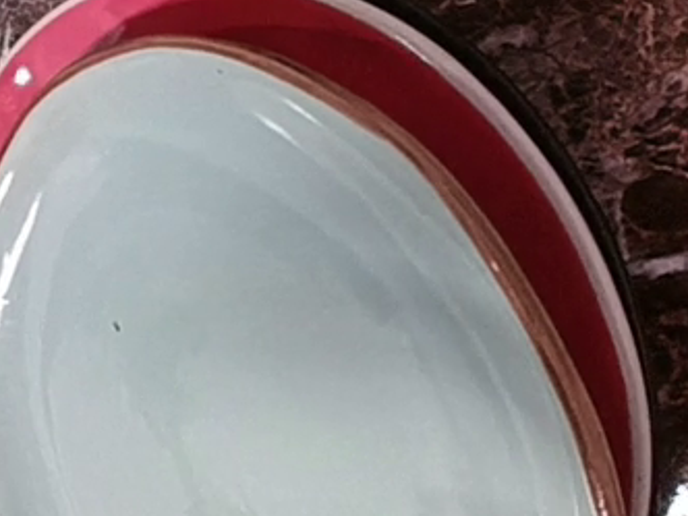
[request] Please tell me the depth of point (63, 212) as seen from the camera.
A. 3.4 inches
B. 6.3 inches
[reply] B
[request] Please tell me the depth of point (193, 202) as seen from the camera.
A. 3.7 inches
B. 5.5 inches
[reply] B
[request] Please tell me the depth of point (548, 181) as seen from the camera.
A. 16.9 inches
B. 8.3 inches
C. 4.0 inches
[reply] C
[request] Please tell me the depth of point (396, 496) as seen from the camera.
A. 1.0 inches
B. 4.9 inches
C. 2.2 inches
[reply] B
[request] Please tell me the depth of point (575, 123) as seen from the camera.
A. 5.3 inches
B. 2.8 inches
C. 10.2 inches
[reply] A
